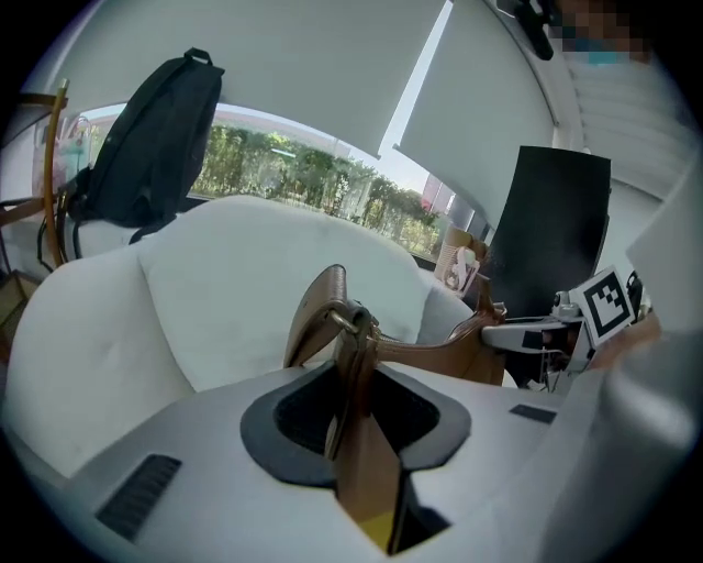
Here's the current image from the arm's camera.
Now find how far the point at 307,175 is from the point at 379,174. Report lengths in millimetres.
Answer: 340 millimetres
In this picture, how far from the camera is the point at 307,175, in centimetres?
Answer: 62.7 centimetres
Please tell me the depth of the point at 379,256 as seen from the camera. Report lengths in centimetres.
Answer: 28.2 centimetres
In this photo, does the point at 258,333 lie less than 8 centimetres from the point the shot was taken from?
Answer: No
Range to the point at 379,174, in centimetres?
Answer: 70.9 centimetres
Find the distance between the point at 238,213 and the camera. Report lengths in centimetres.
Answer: 17.8 centimetres
